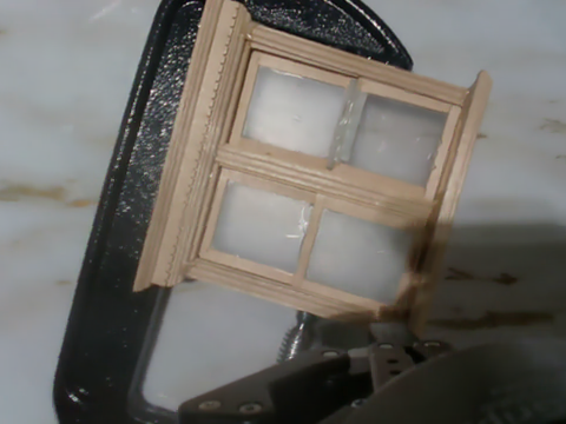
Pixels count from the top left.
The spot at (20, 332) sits 310 mm from the camera.
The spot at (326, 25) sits 282 mm from the camera.
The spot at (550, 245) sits 298 mm from the camera.
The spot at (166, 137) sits 291 mm from the camera.
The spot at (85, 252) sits 306 mm from the camera.
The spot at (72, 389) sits 302 mm from the camera.
